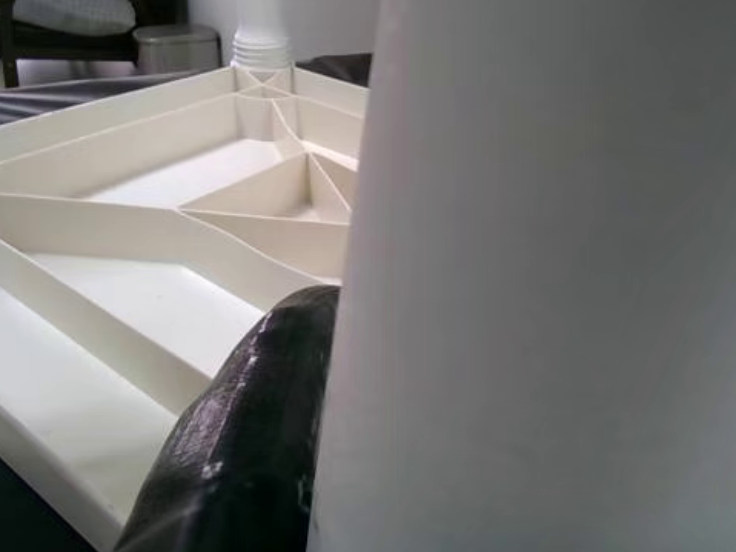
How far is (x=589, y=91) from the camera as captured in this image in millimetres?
48

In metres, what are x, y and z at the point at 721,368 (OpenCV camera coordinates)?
(0.031, 0.008, 0.052)

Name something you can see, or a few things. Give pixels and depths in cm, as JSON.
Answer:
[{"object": "leg", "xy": [593, 243], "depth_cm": 5.1}]

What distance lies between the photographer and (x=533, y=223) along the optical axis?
0.173 ft

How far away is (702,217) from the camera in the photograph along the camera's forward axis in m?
0.048

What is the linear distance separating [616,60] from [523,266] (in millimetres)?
19

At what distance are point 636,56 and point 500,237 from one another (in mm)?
18

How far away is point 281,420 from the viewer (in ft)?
0.206

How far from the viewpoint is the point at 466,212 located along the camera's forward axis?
0.182ft

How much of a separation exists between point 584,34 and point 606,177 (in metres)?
0.012

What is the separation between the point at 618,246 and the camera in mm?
51

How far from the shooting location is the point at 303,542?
6.0 centimetres

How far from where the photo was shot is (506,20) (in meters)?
0.050

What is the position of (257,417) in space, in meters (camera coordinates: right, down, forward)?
(-0.011, 0.014, 0.063)
